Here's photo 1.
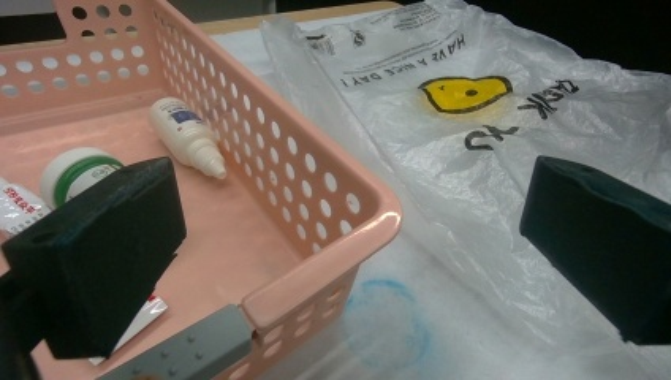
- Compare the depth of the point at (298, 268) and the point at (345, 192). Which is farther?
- the point at (345, 192)
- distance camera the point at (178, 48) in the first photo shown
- 24.9 cm
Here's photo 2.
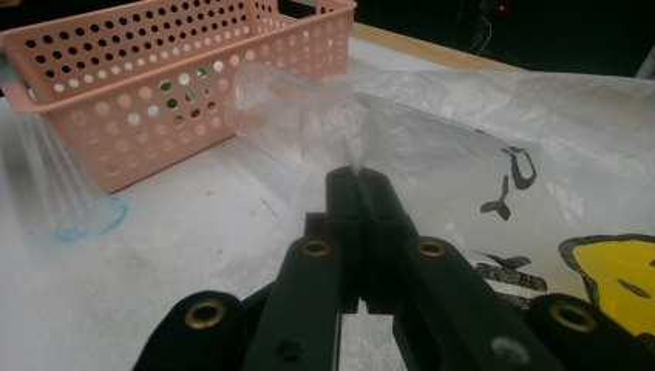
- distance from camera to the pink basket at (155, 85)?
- 24.0 cm
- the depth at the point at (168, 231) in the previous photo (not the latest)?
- 7.9 cm
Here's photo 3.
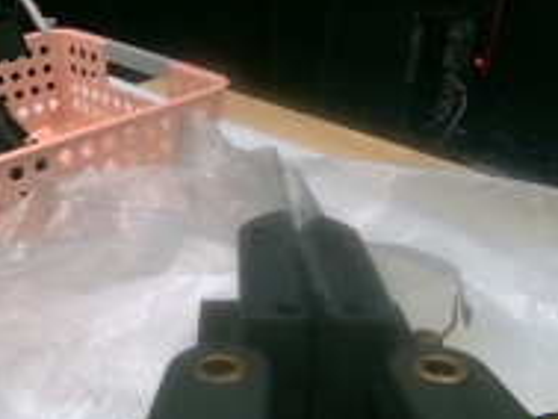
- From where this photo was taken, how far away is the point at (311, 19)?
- 150.9 cm
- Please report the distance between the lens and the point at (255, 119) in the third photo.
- 62.0 cm
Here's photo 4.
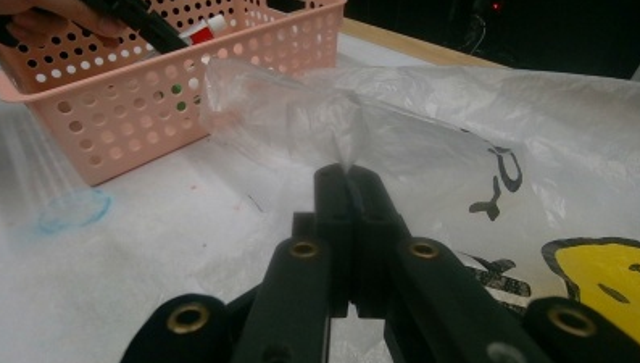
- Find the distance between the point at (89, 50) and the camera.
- 38.2 cm
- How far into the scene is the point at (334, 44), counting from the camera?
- 36.5 cm
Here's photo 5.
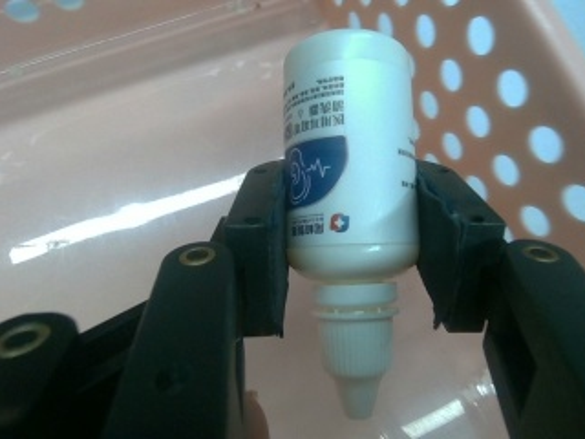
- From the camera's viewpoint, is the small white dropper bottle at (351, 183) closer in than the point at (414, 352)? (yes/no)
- yes
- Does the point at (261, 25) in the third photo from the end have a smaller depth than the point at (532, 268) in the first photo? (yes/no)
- no
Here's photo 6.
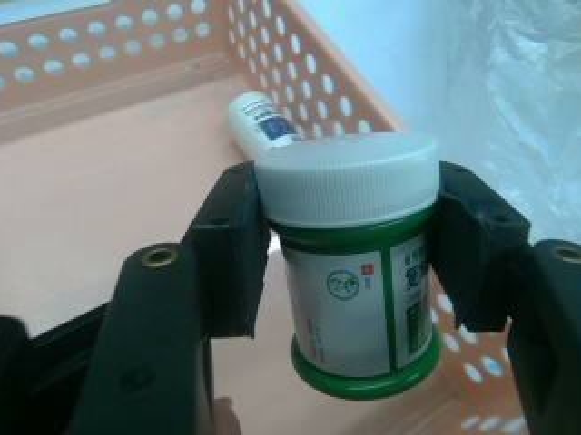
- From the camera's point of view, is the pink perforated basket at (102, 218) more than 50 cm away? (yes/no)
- no
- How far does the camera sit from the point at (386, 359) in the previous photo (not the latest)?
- 9.2 cm
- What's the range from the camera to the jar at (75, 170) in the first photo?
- 17.5 cm
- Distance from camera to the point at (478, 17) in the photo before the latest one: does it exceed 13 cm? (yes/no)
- no
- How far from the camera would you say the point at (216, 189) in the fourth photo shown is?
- 26.3 cm
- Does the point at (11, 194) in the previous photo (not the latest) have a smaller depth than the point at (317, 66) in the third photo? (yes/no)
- yes
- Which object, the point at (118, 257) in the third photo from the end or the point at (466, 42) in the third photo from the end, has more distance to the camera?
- the point at (466, 42) in the third photo from the end
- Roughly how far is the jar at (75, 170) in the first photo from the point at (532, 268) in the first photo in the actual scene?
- 26.8 cm
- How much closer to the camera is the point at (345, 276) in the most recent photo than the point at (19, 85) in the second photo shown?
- 14.5 cm
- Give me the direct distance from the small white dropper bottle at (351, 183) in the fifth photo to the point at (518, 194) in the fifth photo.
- 4.6 cm
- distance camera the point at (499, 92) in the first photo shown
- 37.1 cm
